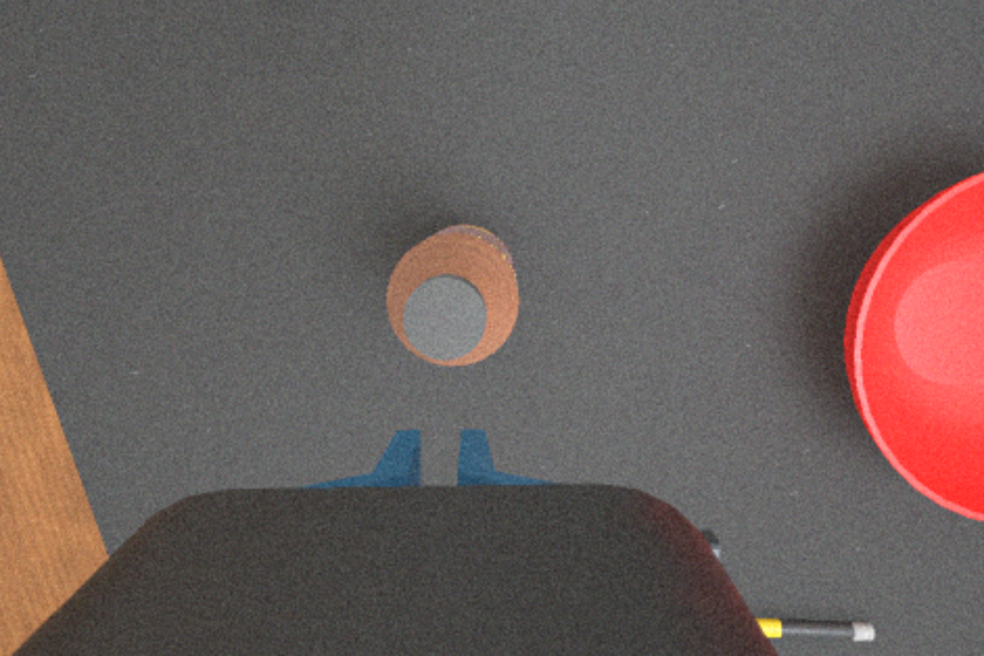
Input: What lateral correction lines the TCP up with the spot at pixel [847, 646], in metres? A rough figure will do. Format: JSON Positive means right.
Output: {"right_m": 0.22}
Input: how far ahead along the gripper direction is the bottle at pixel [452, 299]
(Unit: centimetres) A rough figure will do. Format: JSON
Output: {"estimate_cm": 10}
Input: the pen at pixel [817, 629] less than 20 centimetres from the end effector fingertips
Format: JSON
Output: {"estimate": false}
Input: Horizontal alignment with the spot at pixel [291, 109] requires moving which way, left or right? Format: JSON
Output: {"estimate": "left"}
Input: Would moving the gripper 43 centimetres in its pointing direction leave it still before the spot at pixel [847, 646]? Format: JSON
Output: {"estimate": false}
